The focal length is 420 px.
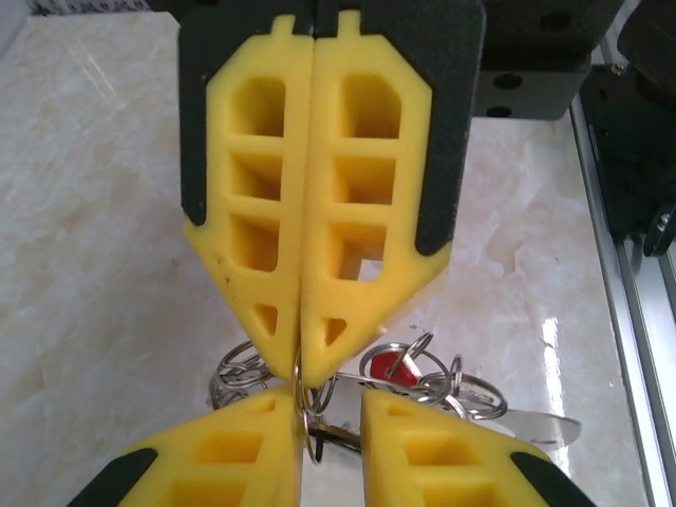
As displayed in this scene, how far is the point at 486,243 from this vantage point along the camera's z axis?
347mm

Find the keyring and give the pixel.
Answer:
(303, 415)

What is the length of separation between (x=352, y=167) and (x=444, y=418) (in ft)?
0.158

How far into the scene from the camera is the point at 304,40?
2.63 inches

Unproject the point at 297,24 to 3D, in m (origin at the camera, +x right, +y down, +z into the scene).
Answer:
(-0.005, -0.038, 0.067)

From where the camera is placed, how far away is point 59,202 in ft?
1.401

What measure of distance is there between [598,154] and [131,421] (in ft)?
1.489

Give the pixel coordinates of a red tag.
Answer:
(388, 362)

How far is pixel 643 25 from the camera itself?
11.12 inches

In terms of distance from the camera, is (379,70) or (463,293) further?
(463,293)

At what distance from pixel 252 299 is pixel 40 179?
48.3 centimetres

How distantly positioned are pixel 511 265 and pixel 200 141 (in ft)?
1.025

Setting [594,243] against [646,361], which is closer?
[646,361]

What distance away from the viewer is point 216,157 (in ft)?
0.248

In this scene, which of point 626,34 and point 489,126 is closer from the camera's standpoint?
point 626,34

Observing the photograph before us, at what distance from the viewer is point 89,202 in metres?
0.422

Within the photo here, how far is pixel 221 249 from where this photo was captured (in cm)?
7.9

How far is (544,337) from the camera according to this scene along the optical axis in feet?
1.005

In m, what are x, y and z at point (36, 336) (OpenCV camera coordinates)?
(-0.256, 0.069, 0.357)
